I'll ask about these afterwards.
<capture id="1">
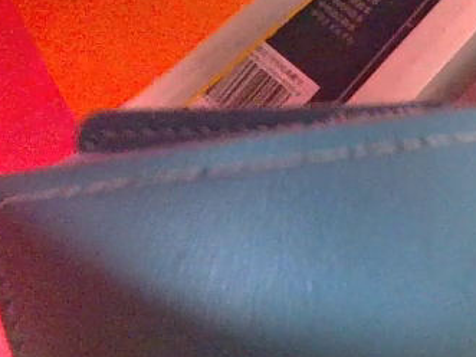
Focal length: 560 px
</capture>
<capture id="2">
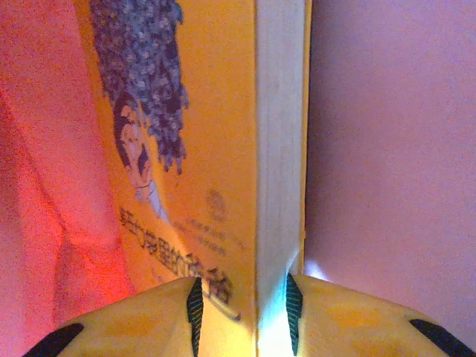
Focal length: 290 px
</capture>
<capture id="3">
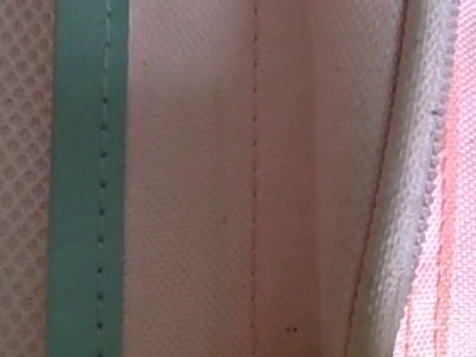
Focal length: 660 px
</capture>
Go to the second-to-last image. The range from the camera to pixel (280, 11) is 2.7 inches.
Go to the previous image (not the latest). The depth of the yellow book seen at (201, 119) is 3.4 inches.
